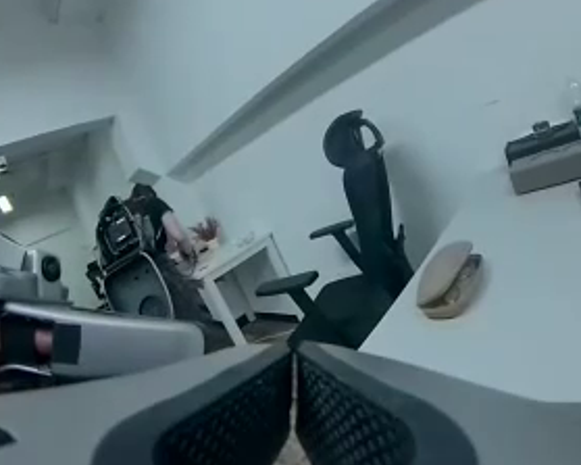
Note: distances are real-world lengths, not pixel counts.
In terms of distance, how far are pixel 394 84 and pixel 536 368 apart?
1138mm

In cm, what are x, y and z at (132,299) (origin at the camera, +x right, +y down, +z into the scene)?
(-82.3, 36.1, 156.2)

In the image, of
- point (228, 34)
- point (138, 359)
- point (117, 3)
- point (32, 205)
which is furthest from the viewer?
point (32, 205)

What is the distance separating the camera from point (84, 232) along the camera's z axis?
515.9 cm

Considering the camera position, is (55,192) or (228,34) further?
(55,192)

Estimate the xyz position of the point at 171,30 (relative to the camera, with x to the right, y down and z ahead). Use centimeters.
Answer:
(-76.9, -125.5, 167.9)

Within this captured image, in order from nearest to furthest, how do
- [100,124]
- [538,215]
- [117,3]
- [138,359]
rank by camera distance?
[138,359] < [538,215] < [117,3] < [100,124]

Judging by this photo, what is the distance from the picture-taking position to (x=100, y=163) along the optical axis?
13.046ft

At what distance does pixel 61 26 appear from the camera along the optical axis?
2.053 metres

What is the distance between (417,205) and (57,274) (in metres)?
1.336

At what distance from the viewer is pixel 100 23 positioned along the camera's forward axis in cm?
230.0

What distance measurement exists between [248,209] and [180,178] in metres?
0.832

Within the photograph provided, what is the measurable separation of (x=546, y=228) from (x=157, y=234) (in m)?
1.757

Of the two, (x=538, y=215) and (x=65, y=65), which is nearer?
(x=538, y=215)

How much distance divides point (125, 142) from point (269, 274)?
161.9 centimetres

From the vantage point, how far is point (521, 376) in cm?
28.0

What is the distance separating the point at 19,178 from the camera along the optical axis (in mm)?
4443

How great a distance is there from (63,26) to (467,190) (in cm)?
329.4

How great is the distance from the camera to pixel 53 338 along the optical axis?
11.4 cm

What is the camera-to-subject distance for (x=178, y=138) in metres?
2.161

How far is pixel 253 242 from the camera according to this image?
202.1 centimetres

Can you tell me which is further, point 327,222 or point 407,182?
point 327,222

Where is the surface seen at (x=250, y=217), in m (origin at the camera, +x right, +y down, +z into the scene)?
(-0.281, -0.101, 2.216)
